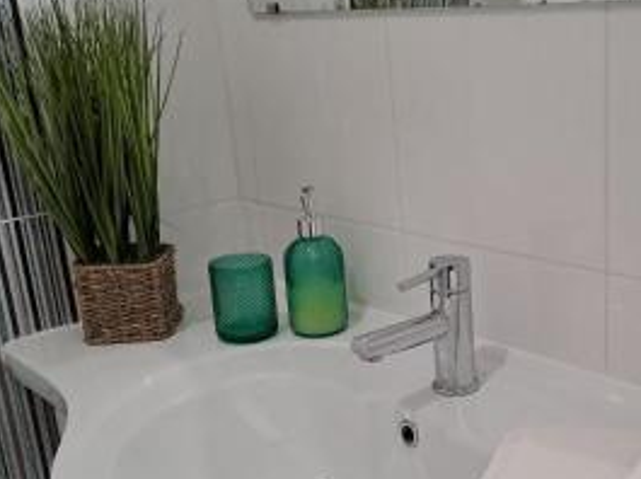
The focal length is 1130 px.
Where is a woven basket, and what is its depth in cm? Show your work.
Pixel: (129, 301)
Edges: (81, 308), (175, 291)
Apparent size = √((175 - 81)² + (308 - 291)²) = 96 px
Real size ≈ 9.8 cm
Depth = focal length · real size / apparent size = 1130 · 9.8 / 96 = 115.4 cm
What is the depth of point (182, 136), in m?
1.273
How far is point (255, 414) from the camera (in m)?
1.113
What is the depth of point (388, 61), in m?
1.102
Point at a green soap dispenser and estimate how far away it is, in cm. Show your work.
Pixel: (315, 279)
Edges: (305, 187), (322, 337)
Apparent size = √((322 - 305)² + (337 - 187)²) = 151 px
Real size ≈ 15.3 cm
Depth = focal length · real size / apparent size = 1130 · 15.3 / 151 = 114.5 cm
